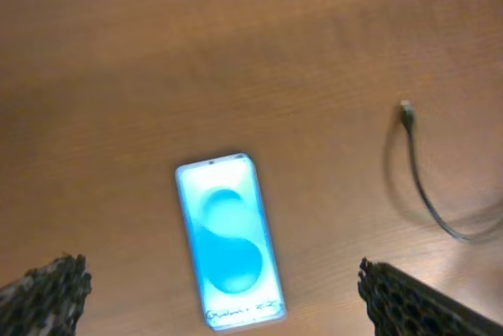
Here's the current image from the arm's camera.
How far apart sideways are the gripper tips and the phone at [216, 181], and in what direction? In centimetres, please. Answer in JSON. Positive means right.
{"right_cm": -1.4}
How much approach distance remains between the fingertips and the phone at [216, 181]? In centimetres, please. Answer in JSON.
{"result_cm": 20.0}
